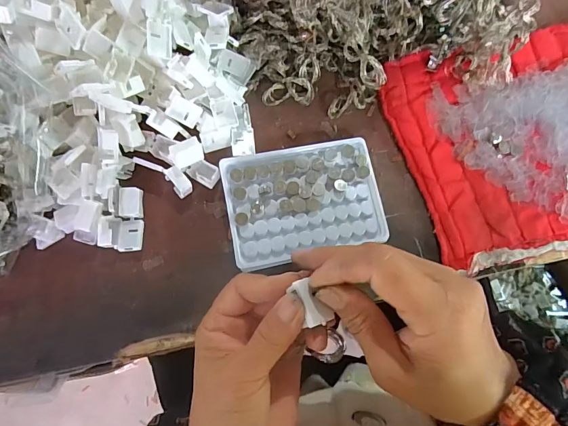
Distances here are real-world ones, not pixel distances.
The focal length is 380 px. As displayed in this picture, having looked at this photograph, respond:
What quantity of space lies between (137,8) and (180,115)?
0.299ft

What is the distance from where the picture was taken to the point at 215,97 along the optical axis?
33.4 centimetres

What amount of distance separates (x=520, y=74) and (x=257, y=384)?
1.203ft

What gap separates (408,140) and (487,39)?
10.8 centimetres

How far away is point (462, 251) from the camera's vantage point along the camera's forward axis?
0.330m

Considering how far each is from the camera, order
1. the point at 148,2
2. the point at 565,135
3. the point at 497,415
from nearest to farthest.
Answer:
1. the point at 497,415
2. the point at 148,2
3. the point at 565,135

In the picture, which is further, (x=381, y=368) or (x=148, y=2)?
(x=148, y=2)

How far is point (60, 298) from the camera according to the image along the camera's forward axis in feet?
1.065

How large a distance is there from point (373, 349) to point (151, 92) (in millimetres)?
277

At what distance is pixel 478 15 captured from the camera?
323 millimetres

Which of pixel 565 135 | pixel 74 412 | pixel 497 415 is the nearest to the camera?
pixel 497 415

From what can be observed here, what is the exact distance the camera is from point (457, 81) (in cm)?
36.5

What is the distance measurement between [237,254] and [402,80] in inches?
8.92

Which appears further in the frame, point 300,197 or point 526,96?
point 526,96

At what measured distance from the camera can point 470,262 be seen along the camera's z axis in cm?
32.8

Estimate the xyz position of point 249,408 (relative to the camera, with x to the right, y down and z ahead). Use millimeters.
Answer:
(-19, 109, 213)

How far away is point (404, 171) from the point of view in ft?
1.152

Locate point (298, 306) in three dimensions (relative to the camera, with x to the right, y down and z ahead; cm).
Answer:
(0.8, 5.2, 21.0)

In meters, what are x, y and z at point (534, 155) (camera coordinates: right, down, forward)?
(0.230, -0.053, 0.351)

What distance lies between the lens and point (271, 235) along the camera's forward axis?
1.055ft

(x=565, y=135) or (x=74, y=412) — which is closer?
(x=565, y=135)

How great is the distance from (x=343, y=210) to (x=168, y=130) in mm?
164

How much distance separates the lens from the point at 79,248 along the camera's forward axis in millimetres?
327
